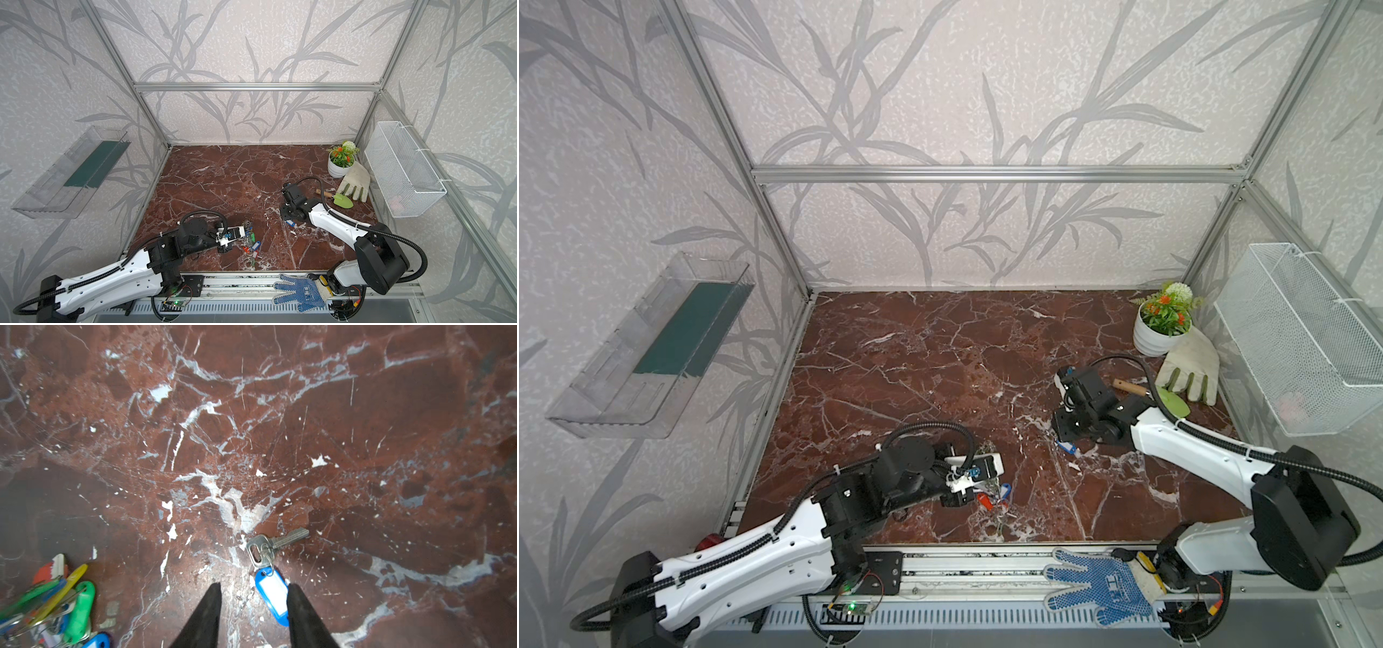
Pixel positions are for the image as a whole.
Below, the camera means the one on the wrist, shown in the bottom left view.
Question: Would you say the end effector should go up or down, in its camera view, to point directly at the blue-tagged key at 272,592? Tell me briefly.
Answer: Go down to aim at the blue-tagged key at 272,592.

Question: From the camera, how far is the blue-tagged key at 272,592? Tell me briefly.
Answer: The camera is 15.3 centimeters from the blue-tagged key at 272,592.

Question: Please say if the blue-tagged key at 272,592 is on the left or right of the tool. Tell me briefly.
Answer: The blue-tagged key at 272,592? right.

